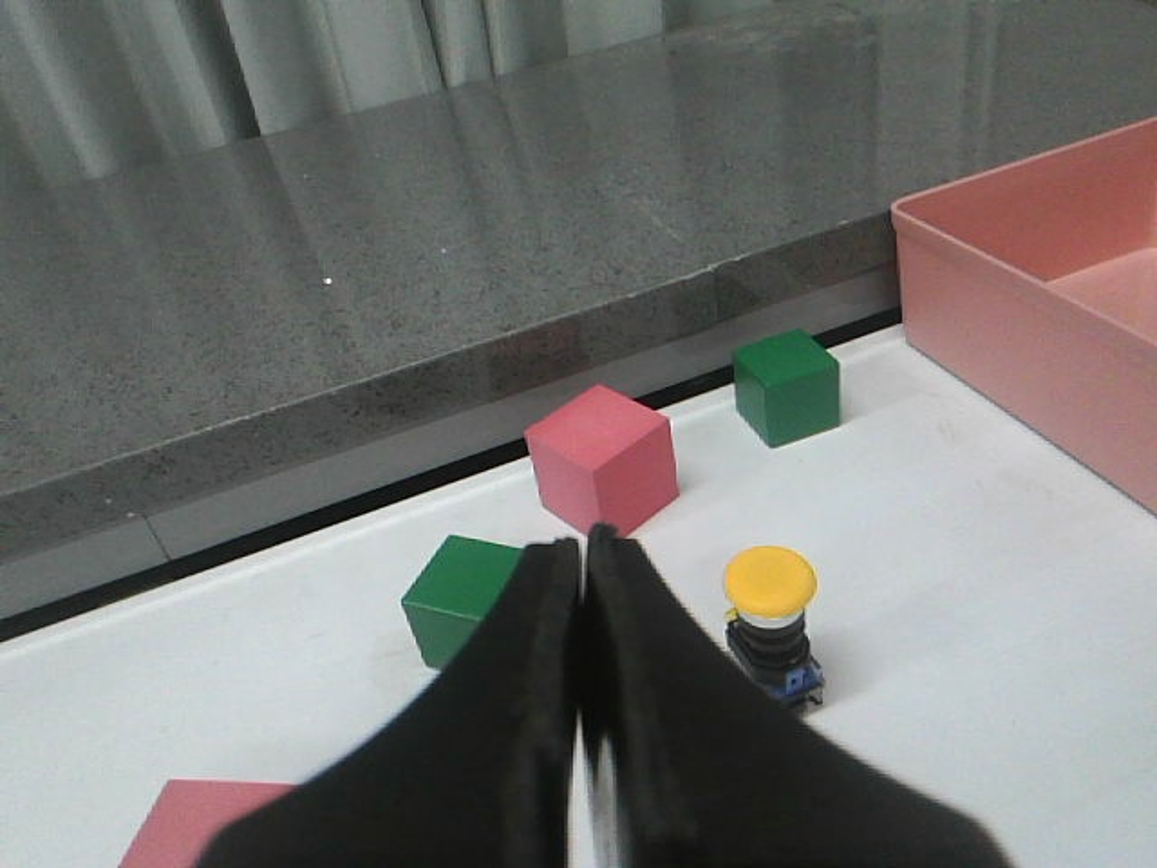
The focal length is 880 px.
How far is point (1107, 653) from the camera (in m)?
0.40
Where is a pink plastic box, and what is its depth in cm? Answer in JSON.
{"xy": [1031, 254], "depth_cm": 62.3}
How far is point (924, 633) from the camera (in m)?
0.42
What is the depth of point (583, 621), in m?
0.11
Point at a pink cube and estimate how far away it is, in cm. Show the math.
Location: (601, 451)
Edges: (568, 404), (643, 520)
Span in the image = sqrt((643 - 568)**2 + (520 - 404)**2) = 138 px
Physical span ~ 8.0 cm
Distance = focal length * physical span / span in the image = 880 * 8.0 / 138 = 51.0 cm
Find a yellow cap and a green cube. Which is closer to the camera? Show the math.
Yellow cap: pixel (769, 579), depth ~ 37.0 cm
Green cube: pixel (785, 375), depth ~ 53.3 cm
Comparison: 37.0 < 53.3
Closer to the camera: yellow cap
